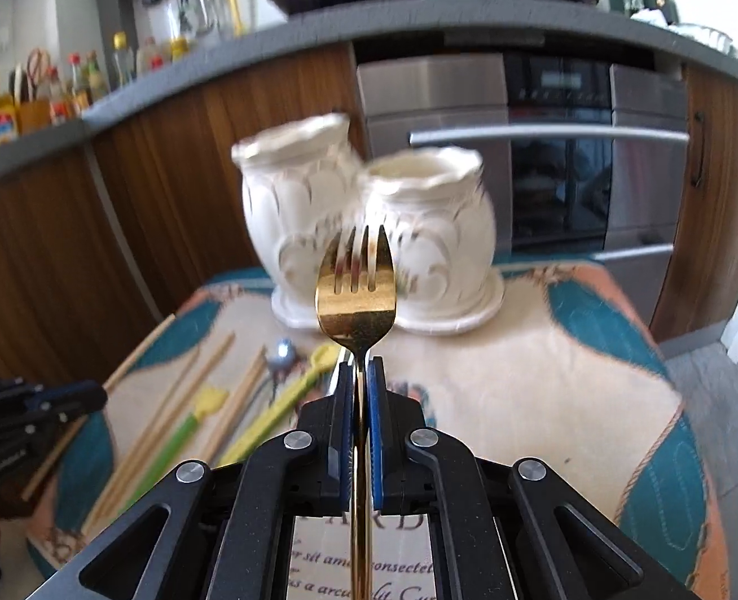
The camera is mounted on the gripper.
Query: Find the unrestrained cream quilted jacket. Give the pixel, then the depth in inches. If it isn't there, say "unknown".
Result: unknown
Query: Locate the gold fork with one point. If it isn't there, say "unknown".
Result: (357, 303)
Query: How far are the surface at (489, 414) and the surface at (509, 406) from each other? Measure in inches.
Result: approximately 0.5 inches
